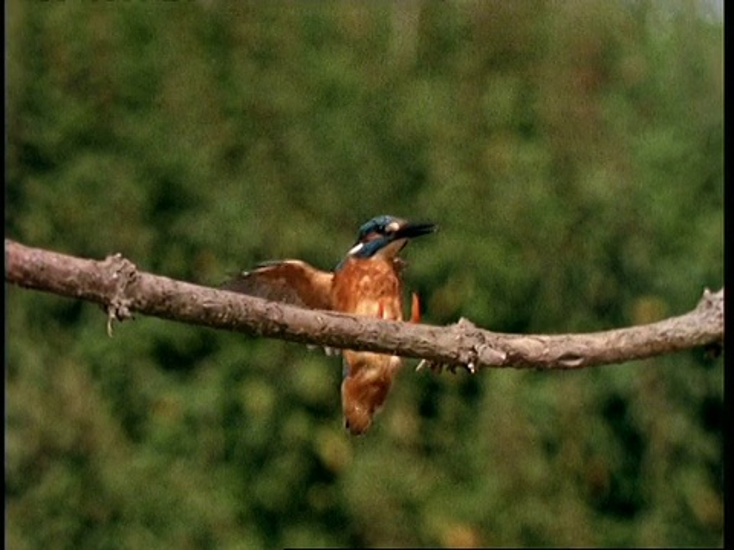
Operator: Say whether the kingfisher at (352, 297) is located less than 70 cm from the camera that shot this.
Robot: no
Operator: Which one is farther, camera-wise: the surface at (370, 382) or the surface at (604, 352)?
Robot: the surface at (604, 352)
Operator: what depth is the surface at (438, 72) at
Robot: 211 cm
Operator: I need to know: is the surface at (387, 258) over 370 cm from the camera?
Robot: no
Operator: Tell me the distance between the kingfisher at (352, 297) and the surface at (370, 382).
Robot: 8 cm
